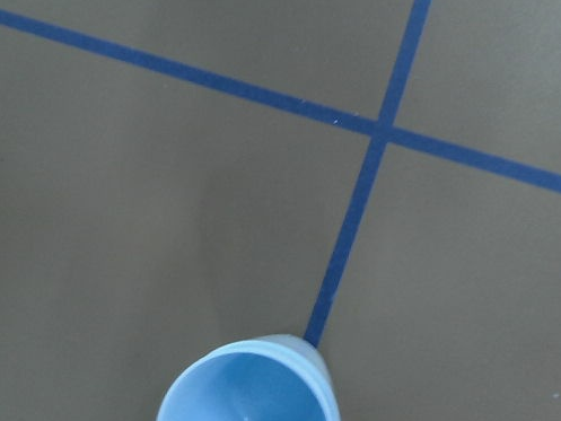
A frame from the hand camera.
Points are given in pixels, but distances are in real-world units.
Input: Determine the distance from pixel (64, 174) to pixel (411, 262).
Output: 8.9 inches
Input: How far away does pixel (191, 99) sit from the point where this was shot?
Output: 13.1 inches
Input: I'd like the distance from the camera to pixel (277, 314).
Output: 12.4 inches
